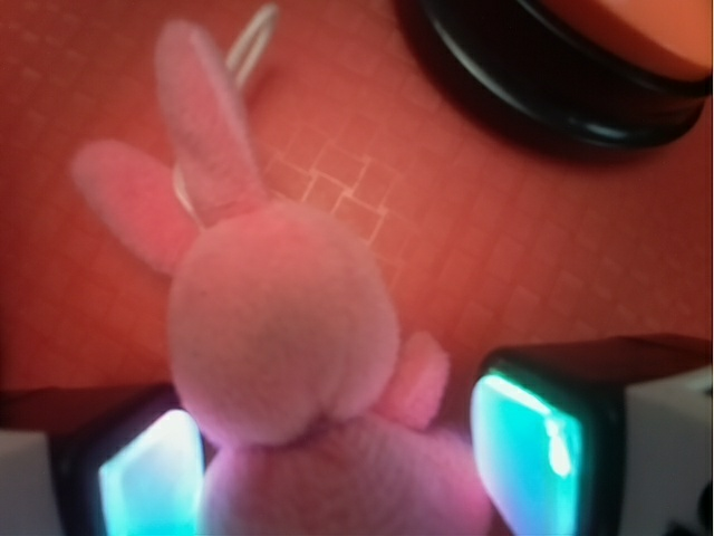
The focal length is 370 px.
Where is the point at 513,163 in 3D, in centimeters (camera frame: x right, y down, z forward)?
(4.0, -2.5, 8.2)

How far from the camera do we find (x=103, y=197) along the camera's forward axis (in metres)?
0.068

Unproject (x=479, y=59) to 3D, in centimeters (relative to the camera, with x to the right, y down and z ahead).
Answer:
(2.8, -4.3, 7.1)

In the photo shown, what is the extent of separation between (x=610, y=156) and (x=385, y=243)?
0.200 feet

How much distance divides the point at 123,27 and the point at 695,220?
147 mm

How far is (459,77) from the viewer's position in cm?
8.3

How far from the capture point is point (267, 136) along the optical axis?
0.254 feet

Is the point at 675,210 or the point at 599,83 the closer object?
the point at 599,83

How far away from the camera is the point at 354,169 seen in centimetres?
7.9

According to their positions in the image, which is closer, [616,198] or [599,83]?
[599,83]

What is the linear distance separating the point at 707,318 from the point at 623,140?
0.174 ft

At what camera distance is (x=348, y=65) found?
0.081 metres

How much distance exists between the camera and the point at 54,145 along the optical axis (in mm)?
73

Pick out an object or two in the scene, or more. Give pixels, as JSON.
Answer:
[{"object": "bunny", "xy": [285, 324]}]

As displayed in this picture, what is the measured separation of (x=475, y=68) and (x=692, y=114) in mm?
57

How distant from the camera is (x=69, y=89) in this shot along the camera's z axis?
7.5 cm

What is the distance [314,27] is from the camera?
0.081 metres
